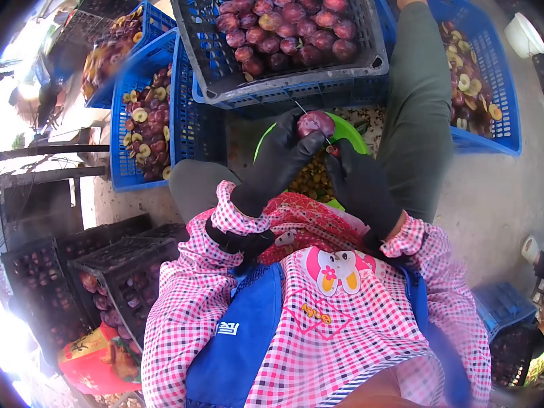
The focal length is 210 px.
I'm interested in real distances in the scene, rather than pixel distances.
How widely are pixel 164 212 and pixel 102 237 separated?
0.352m

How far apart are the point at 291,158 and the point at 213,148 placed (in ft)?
1.815

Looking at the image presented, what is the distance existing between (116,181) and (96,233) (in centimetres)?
29.4

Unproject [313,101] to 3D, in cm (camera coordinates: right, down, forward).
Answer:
(12.0, -30.5, 55.7)

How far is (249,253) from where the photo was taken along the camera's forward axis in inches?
14.19

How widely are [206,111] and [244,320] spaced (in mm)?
734

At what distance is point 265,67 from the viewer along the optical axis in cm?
45.2

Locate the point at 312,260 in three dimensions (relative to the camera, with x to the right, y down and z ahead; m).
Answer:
(0.056, 0.078, 0.278)

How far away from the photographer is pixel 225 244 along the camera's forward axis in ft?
1.009

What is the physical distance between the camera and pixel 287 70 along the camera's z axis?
442 mm

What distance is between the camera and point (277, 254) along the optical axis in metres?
0.390

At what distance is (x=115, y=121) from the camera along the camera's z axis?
1.979ft

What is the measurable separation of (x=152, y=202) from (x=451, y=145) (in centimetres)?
116.3

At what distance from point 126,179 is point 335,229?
766mm

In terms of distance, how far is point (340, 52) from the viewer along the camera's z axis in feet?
1.203

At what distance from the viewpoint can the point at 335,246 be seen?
33.8cm

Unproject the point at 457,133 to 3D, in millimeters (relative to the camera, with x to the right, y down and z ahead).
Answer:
(484, -193, 361)

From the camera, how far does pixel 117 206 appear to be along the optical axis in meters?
1.061
